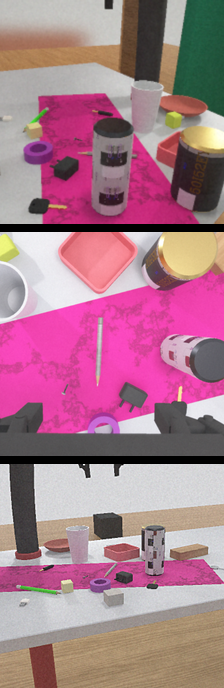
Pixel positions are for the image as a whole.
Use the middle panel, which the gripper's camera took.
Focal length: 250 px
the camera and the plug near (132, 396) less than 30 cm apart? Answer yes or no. No
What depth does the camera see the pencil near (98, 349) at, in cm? Its depth is about 41.3 cm.
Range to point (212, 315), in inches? Close to 17.0 in.
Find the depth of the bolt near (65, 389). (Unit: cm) Roughly 41.6 cm from the viewpoint.
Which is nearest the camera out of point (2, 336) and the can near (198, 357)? Going with the can near (198, 357).
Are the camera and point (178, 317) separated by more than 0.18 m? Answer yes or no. Yes
